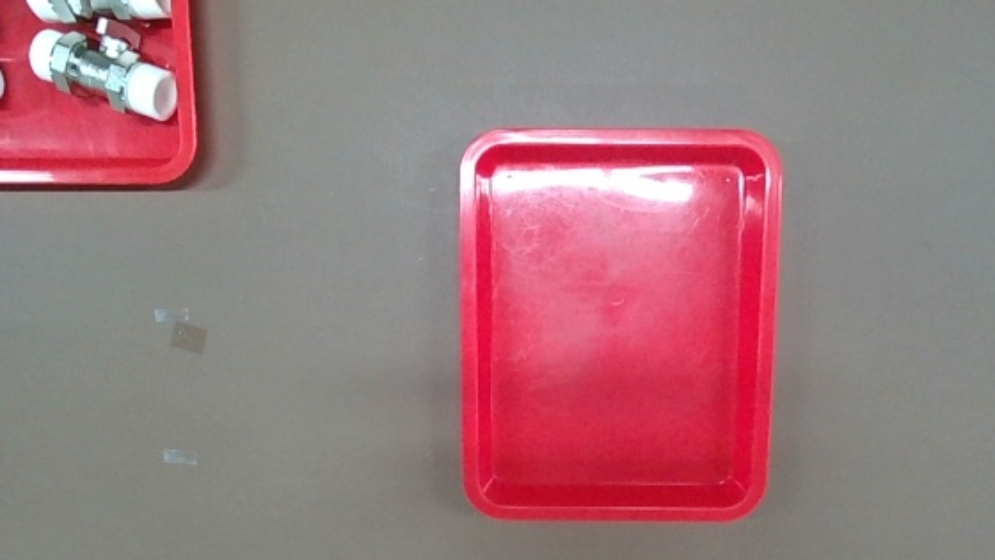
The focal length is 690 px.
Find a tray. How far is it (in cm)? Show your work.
Location: (619, 251)
Edges: (620, 130), (620, 518)
Span in pixels = 518 − 130 = 388 px
Actual span ≈ 32.9 cm
Distance = focal length × actual span ÷ span in pixels = 690 × 32.9 ÷ 388 = 58.5 cm
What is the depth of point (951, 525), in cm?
62.7
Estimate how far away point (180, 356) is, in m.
0.62
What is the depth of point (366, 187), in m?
0.59
